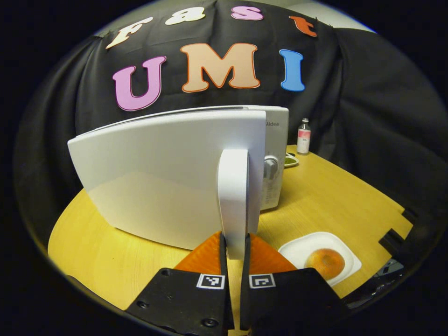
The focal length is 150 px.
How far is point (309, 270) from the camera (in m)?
0.061
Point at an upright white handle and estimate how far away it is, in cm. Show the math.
Pixel: (234, 196)
Edges: (219, 204), (247, 204)
Apparent size = 247 - 219 = 28 px
True size ≈ 1.9 cm
Distance from the camera = focal length * true size / apparent size = 150 * 1.9 / 28 = 10.2 cm
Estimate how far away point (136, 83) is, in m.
0.450
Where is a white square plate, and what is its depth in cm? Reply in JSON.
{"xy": [301, 248], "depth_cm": 22.4}
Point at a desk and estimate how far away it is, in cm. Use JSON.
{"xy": [338, 205], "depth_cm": 31.5}
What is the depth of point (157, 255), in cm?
21.3
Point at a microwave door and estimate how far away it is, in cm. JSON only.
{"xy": [165, 172], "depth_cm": 13.0}
